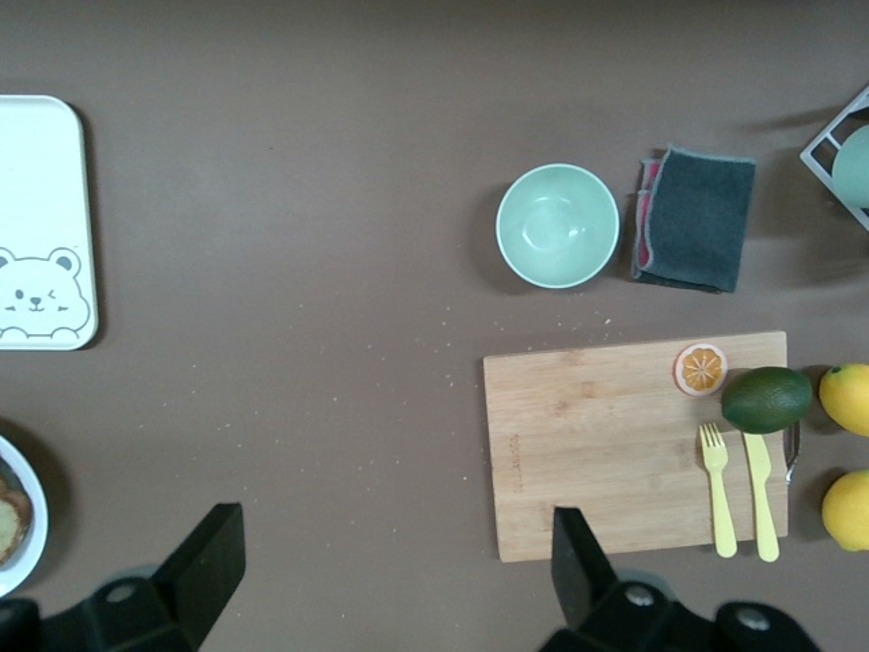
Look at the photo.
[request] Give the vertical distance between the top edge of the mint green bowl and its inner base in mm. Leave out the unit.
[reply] 40
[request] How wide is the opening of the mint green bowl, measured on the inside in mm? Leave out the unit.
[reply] 110
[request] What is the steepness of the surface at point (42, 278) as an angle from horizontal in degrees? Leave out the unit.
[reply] 0
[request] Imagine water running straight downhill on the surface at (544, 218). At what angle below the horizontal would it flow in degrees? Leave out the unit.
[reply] 11
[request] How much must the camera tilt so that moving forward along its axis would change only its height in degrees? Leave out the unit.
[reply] 7
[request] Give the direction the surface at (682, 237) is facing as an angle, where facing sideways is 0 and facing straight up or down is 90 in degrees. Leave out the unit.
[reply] 75
